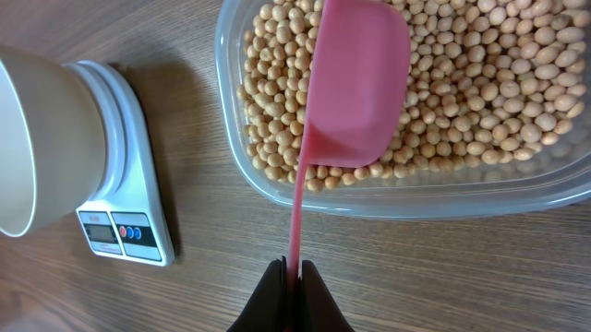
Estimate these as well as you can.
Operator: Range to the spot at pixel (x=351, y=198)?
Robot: ~13.0 cm
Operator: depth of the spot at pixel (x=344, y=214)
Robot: ~13.0 cm
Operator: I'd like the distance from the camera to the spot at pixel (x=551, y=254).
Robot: ~15.4 cm
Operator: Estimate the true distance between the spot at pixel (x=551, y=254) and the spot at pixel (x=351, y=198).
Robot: ~11.7 cm
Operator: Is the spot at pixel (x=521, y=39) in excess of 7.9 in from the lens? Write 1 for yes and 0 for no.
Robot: 0
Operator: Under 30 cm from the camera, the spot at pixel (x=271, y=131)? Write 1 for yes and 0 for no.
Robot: 1
